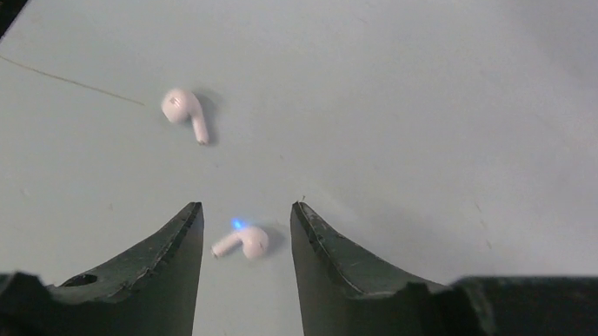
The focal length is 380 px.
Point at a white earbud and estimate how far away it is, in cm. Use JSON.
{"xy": [179, 105], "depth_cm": 19.6}
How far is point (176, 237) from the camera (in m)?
0.103
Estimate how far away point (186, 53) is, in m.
0.197
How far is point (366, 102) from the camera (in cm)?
21.3
